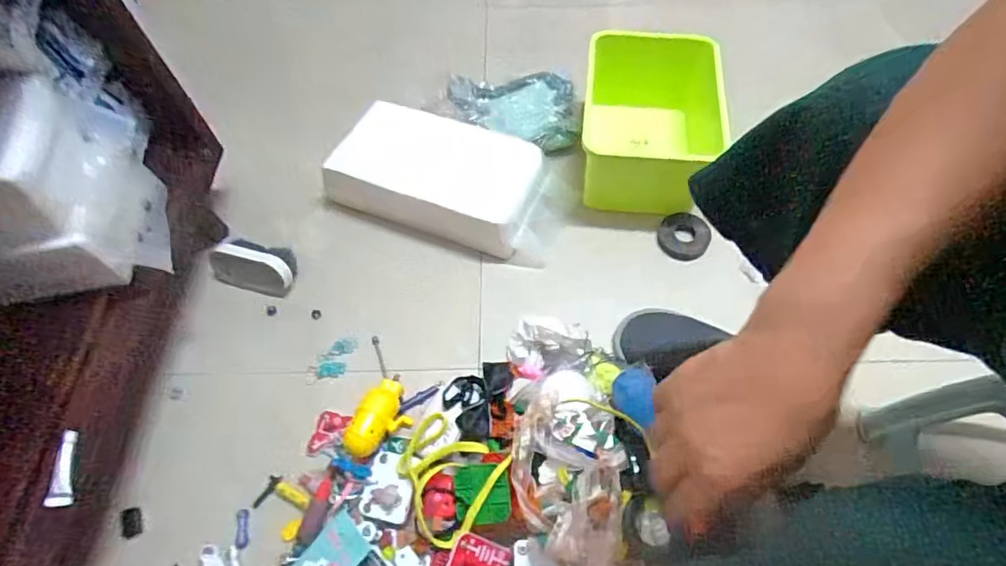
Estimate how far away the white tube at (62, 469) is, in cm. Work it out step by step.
Edges: (77, 431), (55, 508)
Real span: about 8.4 cm
Apparent span = sqrt((77 - 55)^2 + (508 - 431)^2) = 80 px
Focal length: about 530 px
Depth = focal length * real span / apparent span = 530 * 8.4 / 80 = 55.6 cm
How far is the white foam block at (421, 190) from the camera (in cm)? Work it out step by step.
Edges: (341, 140), (536, 207)
Real span: about 32.6 cm
Apparent span = sqrt((536 - 341)^2 + (207 - 140)^2) = 206 px
Depth = focal length * real span / apparent span = 530 * 32.6 / 206 = 83.9 cm
